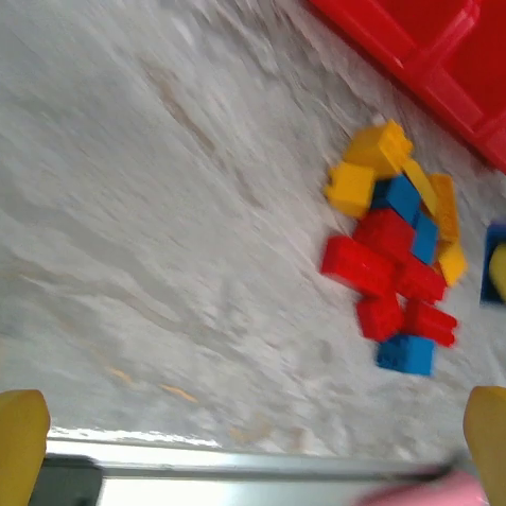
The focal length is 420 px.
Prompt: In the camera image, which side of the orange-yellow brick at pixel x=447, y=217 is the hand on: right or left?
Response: Left.

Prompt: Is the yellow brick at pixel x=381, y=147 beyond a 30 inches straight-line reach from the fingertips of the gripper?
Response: No.

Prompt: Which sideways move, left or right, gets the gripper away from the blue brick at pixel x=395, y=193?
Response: Left.

